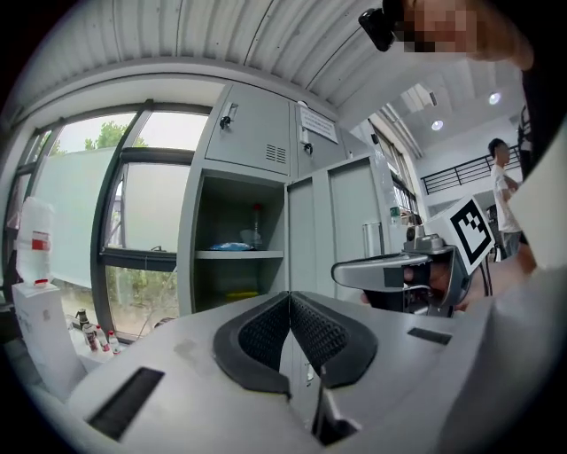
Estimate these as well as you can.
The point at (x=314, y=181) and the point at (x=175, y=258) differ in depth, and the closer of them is the point at (x=314, y=181).
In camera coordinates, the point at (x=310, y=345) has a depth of 0.07 m.
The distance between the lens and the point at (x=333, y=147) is 0.56 m.
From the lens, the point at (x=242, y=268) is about 0.66 m away.
